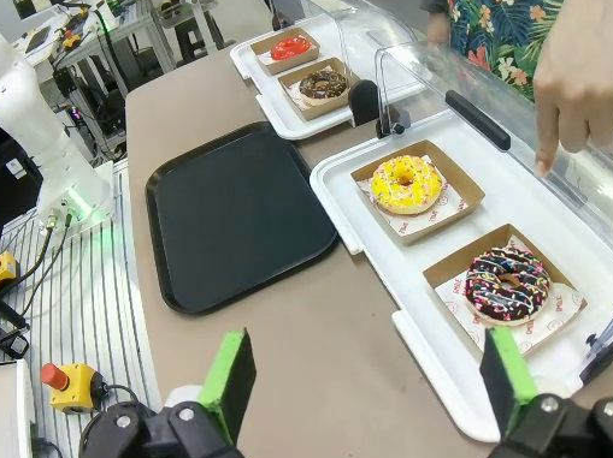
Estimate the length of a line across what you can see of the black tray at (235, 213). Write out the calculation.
Real size ≈ 25.9 cm
Edge pixels: (154, 254), (307, 180)
Size in pixels = √((307 - 154)² + (254 - 180)²) = 170 px
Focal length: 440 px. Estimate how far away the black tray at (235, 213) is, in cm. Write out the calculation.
Distance = focal length · real size / size in pixels = 440 · 25.9 / 170 = 67.0 cm
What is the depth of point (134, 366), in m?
0.641
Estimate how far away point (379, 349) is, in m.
0.456
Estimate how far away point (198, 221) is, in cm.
64.1
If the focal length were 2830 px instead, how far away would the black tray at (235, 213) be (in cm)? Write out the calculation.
Distance = focal length · real size / size in pixels = 2830 · 25.9 / 170 = 431.2 cm
